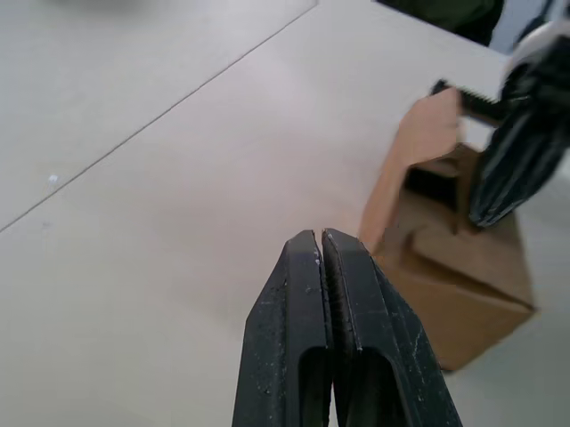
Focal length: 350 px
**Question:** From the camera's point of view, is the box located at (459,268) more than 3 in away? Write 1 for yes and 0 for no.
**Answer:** 1

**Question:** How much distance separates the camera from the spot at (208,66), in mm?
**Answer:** 331 mm

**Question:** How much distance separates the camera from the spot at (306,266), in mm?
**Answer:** 73 mm

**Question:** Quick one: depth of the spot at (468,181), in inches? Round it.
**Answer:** 7 in

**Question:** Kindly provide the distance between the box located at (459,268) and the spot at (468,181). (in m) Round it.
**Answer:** 0.06 m

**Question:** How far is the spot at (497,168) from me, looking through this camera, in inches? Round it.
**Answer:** 6 in

